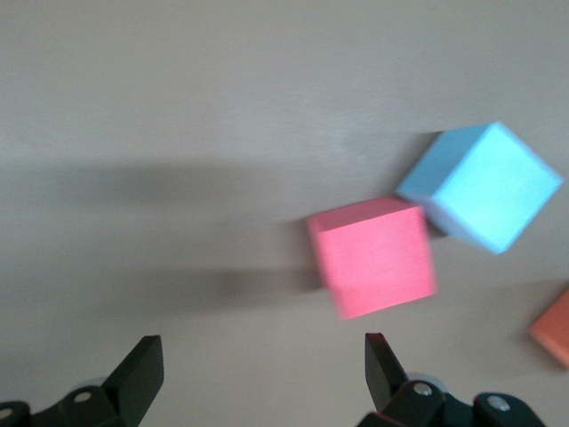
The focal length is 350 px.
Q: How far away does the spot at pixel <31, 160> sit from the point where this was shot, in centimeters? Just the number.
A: 24.0
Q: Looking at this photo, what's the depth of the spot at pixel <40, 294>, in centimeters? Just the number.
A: 25.5
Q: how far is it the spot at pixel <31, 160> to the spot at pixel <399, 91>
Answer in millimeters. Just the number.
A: 269
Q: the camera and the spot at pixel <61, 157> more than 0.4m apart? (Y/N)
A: N.
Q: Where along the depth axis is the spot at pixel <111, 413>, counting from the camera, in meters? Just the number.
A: 0.093
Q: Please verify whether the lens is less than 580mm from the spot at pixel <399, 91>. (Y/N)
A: Y.
